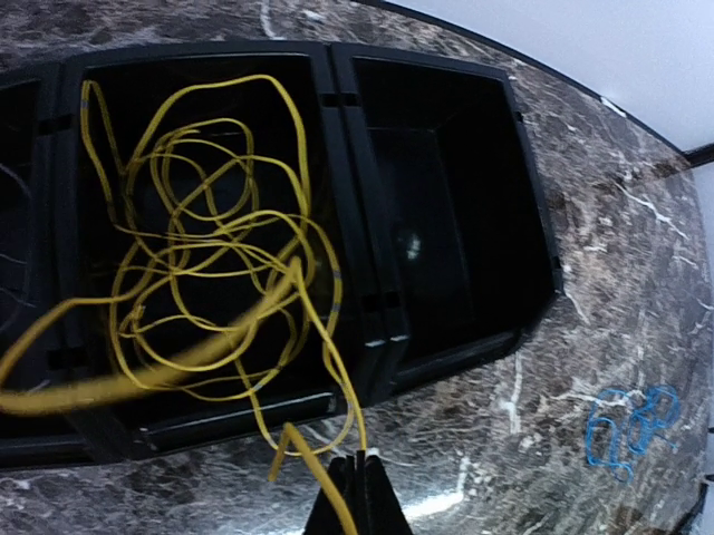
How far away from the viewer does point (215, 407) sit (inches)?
6.2 inches
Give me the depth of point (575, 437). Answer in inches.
11.7 inches
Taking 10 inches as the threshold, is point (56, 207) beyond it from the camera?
no
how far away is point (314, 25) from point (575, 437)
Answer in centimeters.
42.7 centimeters
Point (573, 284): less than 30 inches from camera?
yes
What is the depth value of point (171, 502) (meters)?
0.176 meters
